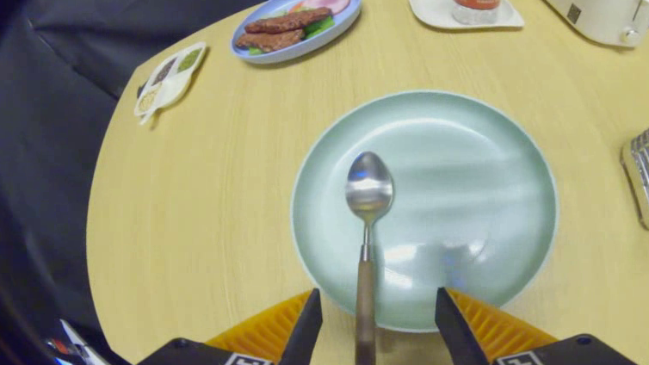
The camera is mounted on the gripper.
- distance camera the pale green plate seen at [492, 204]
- 0.187 metres.
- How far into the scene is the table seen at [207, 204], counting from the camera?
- 0.298 metres.
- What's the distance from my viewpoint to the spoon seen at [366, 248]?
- 0.196 metres.
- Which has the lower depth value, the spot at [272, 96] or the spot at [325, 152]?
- The spot at [325, 152].
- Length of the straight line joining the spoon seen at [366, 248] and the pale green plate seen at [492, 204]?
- 0.106 metres.
